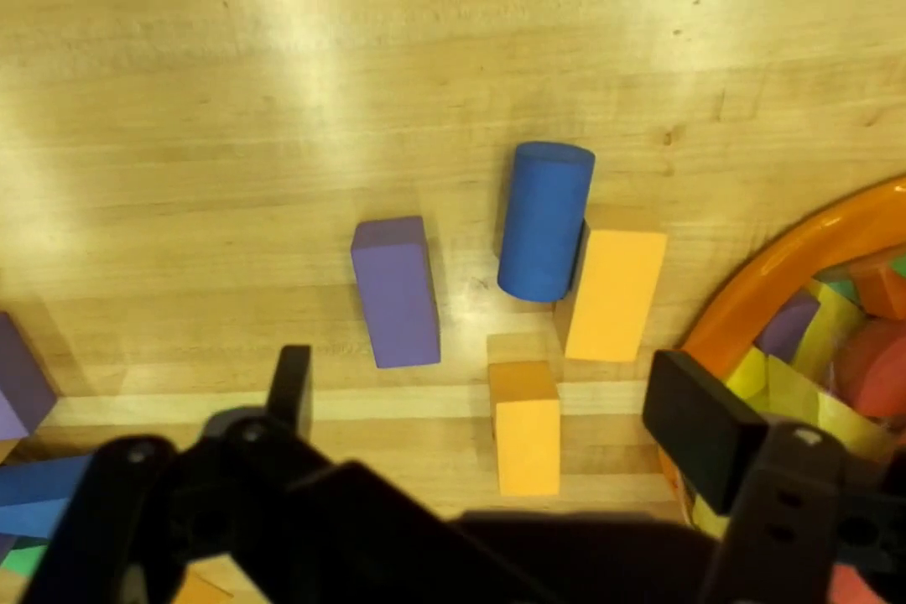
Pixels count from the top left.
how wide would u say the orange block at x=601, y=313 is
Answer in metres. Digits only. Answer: 0.041
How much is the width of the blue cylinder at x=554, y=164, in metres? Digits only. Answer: 0.037
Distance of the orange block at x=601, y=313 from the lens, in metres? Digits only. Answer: 0.321
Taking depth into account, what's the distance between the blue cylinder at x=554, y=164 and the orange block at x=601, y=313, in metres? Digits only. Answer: 0.086
